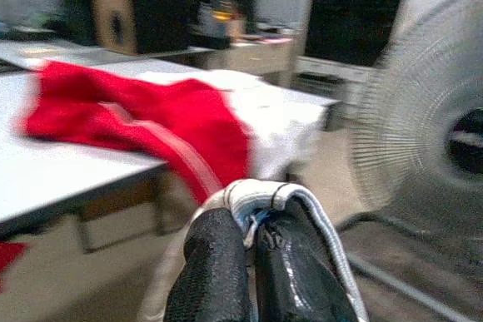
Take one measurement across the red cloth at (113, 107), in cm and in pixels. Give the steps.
Real span ≈ 33.8 cm
Edge pixels: (40, 79), (247, 160)
Span in pixels = sqrt((247 - 40)^2 + (160 - 79)^2) = 222 px
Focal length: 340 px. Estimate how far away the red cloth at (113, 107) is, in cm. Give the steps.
Distance from the camera = focal length * real span / span in pixels = 340 * 33.8 / 222 = 51.8 cm
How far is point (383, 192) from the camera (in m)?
0.65
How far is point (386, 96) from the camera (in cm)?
59.7
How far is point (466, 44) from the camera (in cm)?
49.5
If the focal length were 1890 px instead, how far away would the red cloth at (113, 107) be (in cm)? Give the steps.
Distance from the camera = focal length * real span / span in pixels = 1890 * 33.8 / 222 = 287.8 cm
